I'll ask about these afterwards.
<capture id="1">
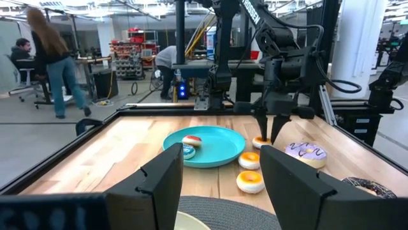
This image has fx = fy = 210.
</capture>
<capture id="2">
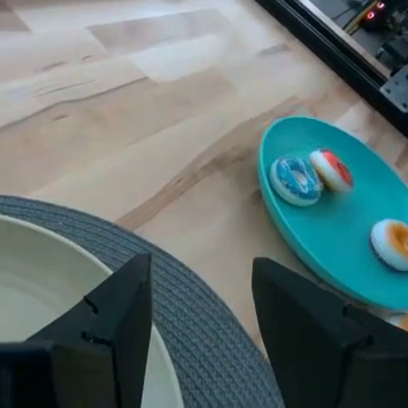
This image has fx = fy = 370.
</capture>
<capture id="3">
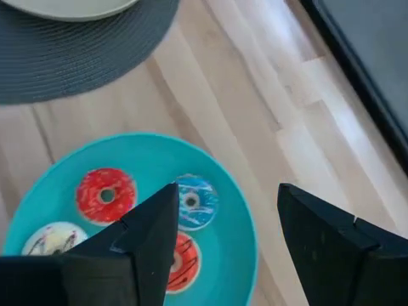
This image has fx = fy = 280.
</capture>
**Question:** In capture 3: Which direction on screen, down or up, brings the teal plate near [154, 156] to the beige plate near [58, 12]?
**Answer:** Up

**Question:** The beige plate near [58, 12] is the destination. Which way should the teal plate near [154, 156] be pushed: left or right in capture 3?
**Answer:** Left

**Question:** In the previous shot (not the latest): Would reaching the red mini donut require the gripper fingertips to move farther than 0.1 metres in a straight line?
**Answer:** Yep

